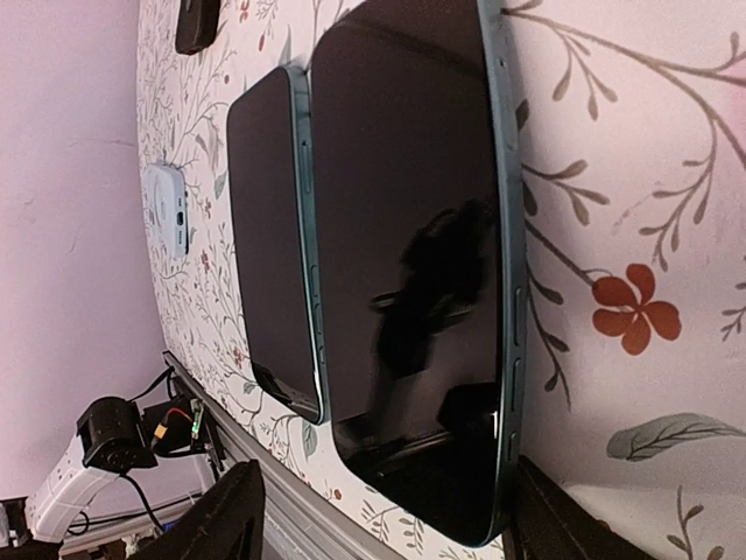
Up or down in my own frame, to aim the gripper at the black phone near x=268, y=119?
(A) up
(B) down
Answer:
A
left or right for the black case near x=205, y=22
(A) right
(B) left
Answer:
B
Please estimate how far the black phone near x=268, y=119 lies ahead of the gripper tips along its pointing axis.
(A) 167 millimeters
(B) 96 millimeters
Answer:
B
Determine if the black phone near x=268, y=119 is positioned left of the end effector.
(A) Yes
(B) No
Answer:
A
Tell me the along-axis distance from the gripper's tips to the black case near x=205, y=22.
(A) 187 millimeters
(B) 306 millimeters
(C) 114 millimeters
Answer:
A
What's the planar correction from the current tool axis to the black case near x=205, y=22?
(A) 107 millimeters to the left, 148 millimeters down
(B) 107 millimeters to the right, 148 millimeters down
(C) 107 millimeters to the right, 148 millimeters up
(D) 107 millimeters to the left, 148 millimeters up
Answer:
D
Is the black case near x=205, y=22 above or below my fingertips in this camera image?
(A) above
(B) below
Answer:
A
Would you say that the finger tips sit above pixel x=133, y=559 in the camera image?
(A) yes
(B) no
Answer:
A
